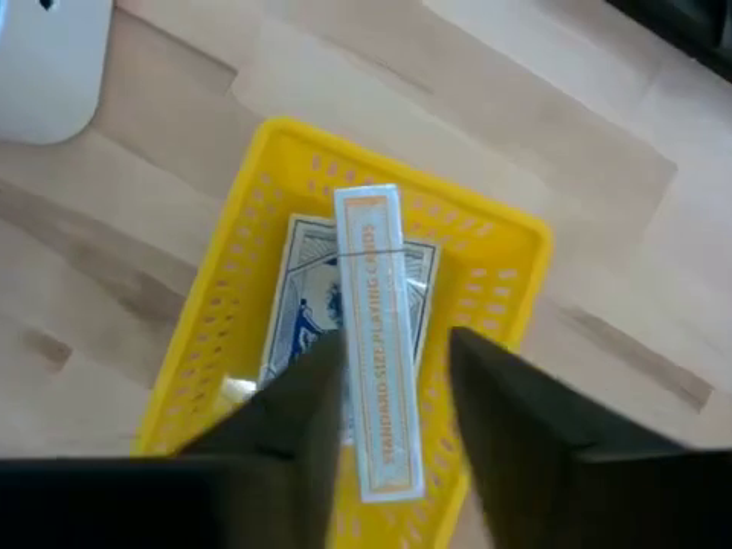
Under 6.3 centimetres from the camera, the card box seen at (385, 343)?
Options: No | Yes
-> No
How far off is the point at (9, 142) from the card box seen at (385, 343)?
Options: 19.6 centimetres | 11.8 centimetres
-> 19.6 centimetres
Compute the depth of the point at (61, 346) in camera coordinates.
Options: 45.5 centimetres | 21.6 centimetres
-> 21.6 centimetres
Let me know the depth of the point at (17, 269).
Options: 41.9 centimetres | 11.0 centimetres | 21.5 centimetres
-> 21.5 centimetres
Ranking the point at (9, 142) and the point at (269, 427) by distance from the camera, which comes out farther?
Options: the point at (9, 142) | the point at (269, 427)
-> the point at (9, 142)
So how far away from us is the point at (31, 119) in this picture?
Options: 38.6 centimetres | 18.6 centimetres
-> 18.6 centimetres
